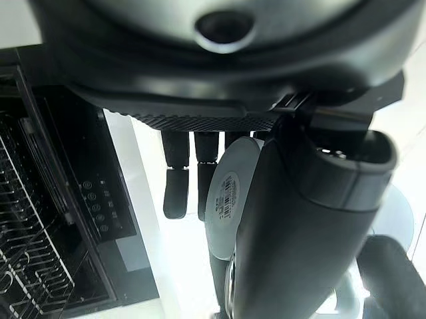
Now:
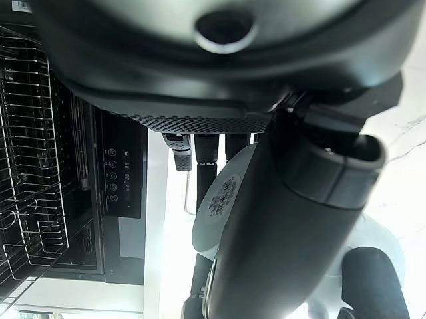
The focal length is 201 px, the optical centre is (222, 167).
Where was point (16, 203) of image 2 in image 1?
[9, 263]
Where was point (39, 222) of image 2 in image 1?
[37, 272]
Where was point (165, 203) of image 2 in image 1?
[156, 218]
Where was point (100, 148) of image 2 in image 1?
[74, 184]
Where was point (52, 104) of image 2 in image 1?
[8, 155]
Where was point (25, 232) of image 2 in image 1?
[28, 287]
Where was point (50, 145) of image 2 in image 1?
[21, 195]
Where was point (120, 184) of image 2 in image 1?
[106, 212]
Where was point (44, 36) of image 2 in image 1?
on the gripper
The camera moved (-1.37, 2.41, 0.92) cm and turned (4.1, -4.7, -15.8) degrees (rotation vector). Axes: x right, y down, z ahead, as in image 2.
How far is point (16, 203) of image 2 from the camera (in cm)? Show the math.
Same point in image 1: (9, 263)
Lens distortion: too large to triangulate
Depth ≈ 42.2 cm
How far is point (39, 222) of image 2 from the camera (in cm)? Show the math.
Same point in image 1: (37, 272)
Lens distortion: small
Without the rotation = (37, 272) rotated by (-4.1, 4.7, 15.8) degrees = (39, 231)
Disparity in y = 231 - 222 = 9 px, too small to triangulate
Depth ≈ 43.5 cm
